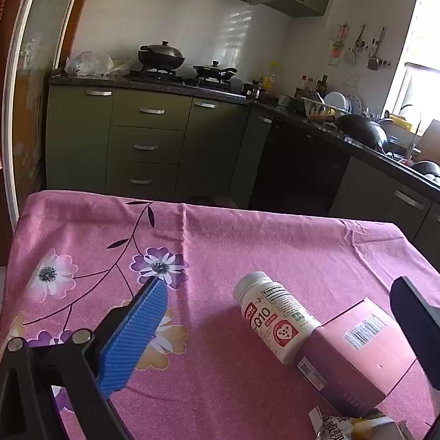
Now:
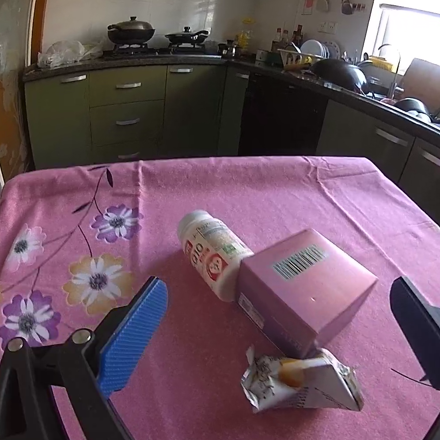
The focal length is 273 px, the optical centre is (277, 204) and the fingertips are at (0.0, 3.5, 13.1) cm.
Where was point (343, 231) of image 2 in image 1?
[378, 296]
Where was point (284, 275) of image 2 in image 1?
[354, 344]
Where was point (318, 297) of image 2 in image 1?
[384, 364]
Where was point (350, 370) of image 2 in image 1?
[404, 425]
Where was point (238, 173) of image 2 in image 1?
[281, 231]
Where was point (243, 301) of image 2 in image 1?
[304, 364]
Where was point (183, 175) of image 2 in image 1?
[228, 226]
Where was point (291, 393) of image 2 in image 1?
out of view
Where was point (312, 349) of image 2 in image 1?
[372, 409]
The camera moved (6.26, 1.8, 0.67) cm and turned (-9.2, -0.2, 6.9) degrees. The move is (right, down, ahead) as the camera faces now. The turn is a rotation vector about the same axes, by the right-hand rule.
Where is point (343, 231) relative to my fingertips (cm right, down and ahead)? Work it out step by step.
Match in image 1: (378, 296)
Lens distortion: too large to triangulate
Estimated depth ~ 33.3 cm
Right of the camera = (x - centre x) * depth / focal length = (343 - 277) * 33.3 / 273 = 8.1 cm
Down from the camera = (y - centre y) * depth / focal length = (231 - 204) * 33.3 / 273 = 3.3 cm
Offset = (right, down, depth) - fingertips = (8.1, 3.3, 33.3) - (0.0, 3.5, 13.1) = (8.1, -0.2, 20.2) cm
Is that point where the fingertips would close? no
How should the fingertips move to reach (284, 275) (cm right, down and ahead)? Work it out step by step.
Match in image 1: (354, 344)
Lens distortion: too large to triangulate
Estimated depth ~ 18.4 cm
Right of the camera = (x - centre x) * depth / focal length = (284 - 277) * 18.4 / 273 = 0.5 cm
Down from the camera = (y - centre y) * depth / focal length = (275 - 204) * 18.4 / 273 = 4.8 cm
Offset = (right, down, depth) - fingertips = (0.5, 4.8, 18.4) - (0.0, 3.5, 13.1) = (0.5, 1.3, 5.3) cm
Is that point where the fingertips would close? no
